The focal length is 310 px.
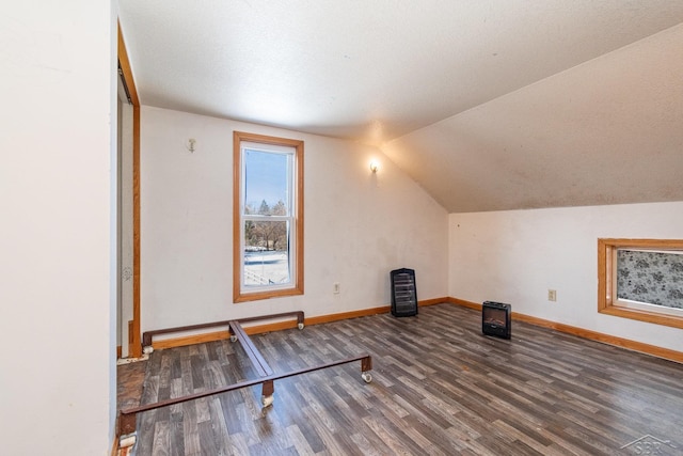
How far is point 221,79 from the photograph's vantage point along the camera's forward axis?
232 cm

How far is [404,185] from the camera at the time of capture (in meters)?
4.30

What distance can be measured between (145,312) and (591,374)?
147 inches

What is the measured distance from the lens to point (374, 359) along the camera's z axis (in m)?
2.65

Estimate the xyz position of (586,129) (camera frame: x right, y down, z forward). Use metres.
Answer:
(1.90, -0.76, 2.40)

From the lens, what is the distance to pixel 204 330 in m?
3.04

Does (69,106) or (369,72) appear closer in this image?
(69,106)

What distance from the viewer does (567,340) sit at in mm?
3064

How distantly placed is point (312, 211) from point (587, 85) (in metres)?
2.64

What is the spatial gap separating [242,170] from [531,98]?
107 inches

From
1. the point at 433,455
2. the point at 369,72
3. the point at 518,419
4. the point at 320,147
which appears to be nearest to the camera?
the point at 433,455

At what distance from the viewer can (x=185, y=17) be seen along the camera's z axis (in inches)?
65.3

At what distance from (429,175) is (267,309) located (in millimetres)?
2618

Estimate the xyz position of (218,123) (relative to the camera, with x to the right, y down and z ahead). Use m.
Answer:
(-1.25, -1.06, 3.12)

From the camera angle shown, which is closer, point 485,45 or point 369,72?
point 485,45

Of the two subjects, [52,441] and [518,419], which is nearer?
[52,441]

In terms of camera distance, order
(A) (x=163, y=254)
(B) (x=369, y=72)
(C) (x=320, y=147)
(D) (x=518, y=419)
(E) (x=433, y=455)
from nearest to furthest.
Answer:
1. (E) (x=433, y=455)
2. (D) (x=518, y=419)
3. (B) (x=369, y=72)
4. (A) (x=163, y=254)
5. (C) (x=320, y=147)

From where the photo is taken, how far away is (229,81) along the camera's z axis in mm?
2354

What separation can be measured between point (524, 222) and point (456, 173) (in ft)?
3.31

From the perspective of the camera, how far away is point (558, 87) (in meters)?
2.21

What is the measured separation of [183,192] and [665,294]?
4.57m

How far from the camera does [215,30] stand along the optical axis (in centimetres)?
175

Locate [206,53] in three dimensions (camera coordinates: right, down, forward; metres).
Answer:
(-0.87, -1.12, 1.99)
